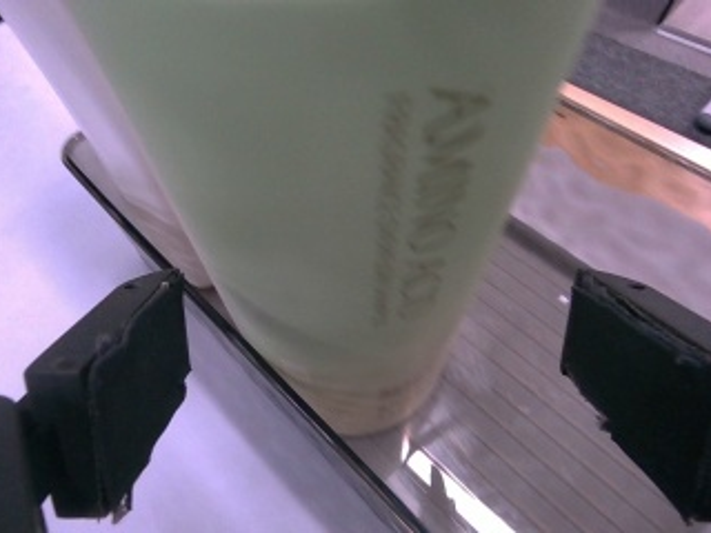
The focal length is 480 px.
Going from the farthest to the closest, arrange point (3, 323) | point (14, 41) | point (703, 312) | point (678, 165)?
point (14, 41), point (3, 323), point (703, 312), point (678, 165)

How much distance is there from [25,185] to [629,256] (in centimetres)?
32.0

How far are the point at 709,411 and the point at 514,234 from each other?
184 millimetres

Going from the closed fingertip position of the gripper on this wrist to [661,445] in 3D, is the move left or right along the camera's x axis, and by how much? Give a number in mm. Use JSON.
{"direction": "right", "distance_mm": 43}

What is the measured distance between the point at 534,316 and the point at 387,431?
8.5 cm

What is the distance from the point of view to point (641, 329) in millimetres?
77

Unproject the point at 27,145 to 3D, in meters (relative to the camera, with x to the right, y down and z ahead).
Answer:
(-0.204, -0.075, 0.289)

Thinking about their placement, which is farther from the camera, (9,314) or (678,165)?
(9,314)

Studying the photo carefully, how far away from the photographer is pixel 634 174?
0.613ft

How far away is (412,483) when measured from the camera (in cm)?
18.7

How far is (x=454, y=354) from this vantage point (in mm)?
213

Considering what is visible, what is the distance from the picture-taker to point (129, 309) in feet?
0.252

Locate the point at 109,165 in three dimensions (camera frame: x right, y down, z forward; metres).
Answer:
(-0.085, -0.035, 0.162)

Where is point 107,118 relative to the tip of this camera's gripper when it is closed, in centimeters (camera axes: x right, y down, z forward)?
(-7.8, -5.1, 2.8)

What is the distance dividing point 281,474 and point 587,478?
11.8cm

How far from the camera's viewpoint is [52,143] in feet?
0.950

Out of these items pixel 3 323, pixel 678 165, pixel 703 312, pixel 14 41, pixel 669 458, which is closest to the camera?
pixel 669 458

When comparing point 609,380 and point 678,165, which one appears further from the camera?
point 678,165

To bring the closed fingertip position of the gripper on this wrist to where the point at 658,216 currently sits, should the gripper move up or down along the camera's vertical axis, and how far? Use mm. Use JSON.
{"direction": "up", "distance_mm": 26}

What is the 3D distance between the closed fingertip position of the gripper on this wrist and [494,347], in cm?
12.1

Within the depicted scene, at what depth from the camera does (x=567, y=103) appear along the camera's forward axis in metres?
0.190

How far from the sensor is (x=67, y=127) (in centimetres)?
29.6

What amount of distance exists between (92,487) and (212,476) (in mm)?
138

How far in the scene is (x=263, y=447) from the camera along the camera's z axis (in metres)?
0.196

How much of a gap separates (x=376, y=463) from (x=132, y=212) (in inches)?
5.22

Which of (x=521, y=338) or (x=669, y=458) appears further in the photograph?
(x=521, y=338)

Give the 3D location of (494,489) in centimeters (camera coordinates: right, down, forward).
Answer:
(5.3, 8.5, 18.6)
